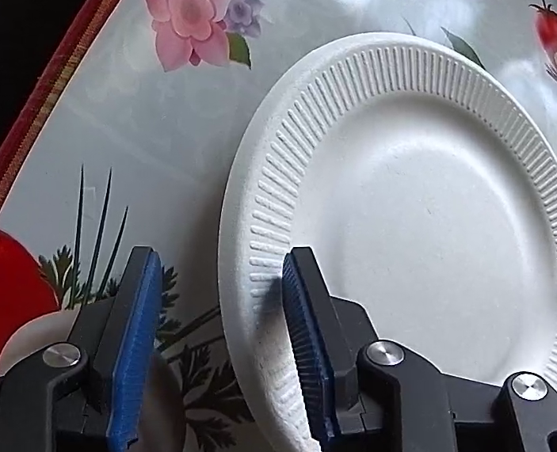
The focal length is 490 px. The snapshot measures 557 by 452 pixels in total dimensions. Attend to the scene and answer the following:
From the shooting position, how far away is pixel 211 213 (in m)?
0.141

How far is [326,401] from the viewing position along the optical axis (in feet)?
0.261

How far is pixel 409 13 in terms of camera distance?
0.658ft

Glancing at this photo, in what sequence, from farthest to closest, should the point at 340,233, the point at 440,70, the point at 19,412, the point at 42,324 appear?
the point at 440,70
the point at 340,233
the point at 42,324
the point at 19,412

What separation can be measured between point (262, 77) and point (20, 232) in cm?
9.4

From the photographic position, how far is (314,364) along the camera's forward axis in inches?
3.39

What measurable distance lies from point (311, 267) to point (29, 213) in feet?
0.228

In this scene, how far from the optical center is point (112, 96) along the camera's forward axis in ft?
0.404

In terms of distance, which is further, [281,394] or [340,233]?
[340,233]

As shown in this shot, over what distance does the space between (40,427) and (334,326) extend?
5.6 cm

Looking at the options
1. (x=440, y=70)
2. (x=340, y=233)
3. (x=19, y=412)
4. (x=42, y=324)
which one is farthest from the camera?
(x=440, y=70)

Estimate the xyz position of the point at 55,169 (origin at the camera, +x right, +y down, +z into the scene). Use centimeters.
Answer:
(-5.6, -1.3, 11.2)

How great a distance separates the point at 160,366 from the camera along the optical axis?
127 mm

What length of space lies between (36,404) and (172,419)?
0.211ft

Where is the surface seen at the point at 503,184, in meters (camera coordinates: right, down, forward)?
(0.095, -0.014, 0.190)

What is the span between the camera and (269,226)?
0.134m

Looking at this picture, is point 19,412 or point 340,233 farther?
point 340,233

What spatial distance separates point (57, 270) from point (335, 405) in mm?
77

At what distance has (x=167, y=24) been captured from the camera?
0.135m

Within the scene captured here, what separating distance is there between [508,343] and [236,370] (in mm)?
115

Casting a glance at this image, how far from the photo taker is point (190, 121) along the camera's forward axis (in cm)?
14.2

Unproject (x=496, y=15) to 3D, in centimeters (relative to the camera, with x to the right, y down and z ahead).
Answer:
(12.7, -11.1, 23.6)

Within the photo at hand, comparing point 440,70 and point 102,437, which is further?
point 440,70
